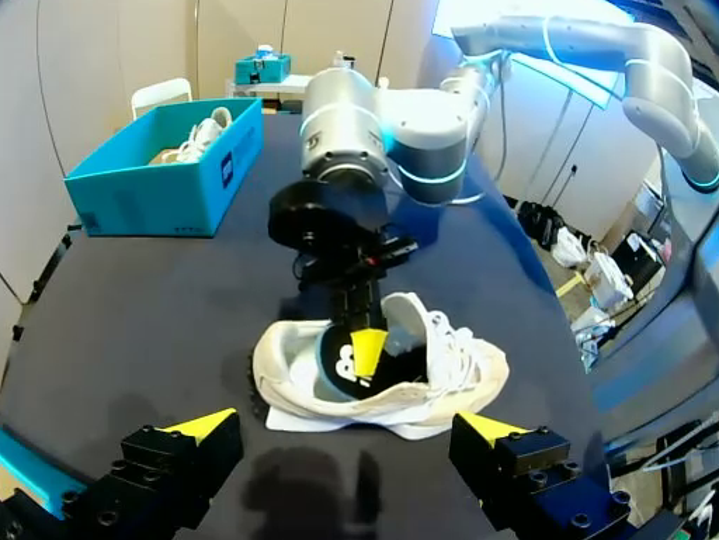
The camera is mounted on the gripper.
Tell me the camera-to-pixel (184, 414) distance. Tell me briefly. Pixel (184, 414) sits 25.5 cm from the camera.
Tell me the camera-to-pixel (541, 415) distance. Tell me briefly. Pixel (541, 415) sits 32.2 cm from the camera.
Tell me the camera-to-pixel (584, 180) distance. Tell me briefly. Pixel (584, 180) sits 195.7 cm from the camera.
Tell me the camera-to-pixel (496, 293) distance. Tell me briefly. Pixel (496, 293) sits 46.8 cm from the camera.
